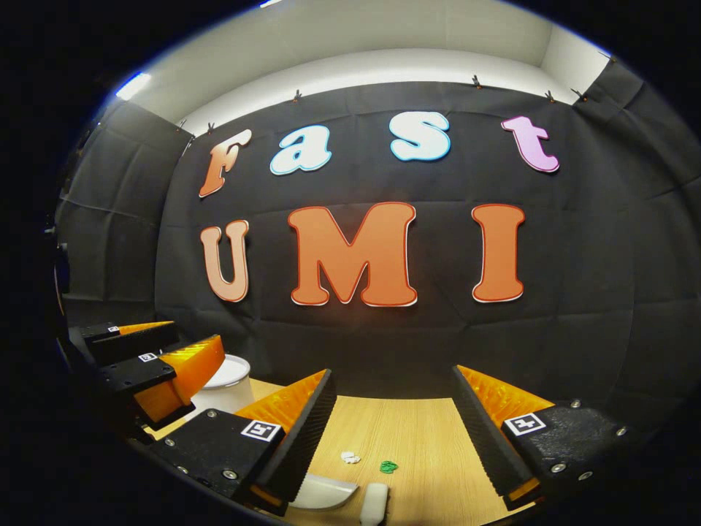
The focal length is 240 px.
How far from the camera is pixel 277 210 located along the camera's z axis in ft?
2.243

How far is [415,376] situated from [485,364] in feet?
0.648

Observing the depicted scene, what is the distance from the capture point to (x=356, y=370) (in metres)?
0.619

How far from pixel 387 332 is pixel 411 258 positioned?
222 millimetres

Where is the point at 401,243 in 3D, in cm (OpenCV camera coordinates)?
(12.1, -5.4, 56.1)

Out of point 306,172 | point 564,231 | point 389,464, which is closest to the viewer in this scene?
point 389,464

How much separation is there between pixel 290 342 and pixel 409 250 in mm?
461

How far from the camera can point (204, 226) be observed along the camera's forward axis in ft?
2.539

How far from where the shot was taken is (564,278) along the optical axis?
440 mm

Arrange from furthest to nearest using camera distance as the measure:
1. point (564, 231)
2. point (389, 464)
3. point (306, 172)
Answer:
point (306, 172), point (564, 231), point (389, 464)

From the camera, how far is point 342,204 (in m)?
0.613

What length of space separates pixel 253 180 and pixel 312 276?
16.79 inches

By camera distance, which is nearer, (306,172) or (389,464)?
(389,464)

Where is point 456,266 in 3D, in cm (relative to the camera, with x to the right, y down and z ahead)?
(24.9, 0.4, 53.2)

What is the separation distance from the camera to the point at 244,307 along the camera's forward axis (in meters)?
0.733

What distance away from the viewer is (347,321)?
620mm

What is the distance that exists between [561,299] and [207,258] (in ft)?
3.667

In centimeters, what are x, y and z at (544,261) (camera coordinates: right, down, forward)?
(47.9, -1.8, 46.0)

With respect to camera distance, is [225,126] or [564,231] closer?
[564,231]

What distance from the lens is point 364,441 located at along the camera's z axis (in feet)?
1.261

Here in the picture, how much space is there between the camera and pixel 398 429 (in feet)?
1.404

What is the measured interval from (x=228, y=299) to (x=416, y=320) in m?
0.606
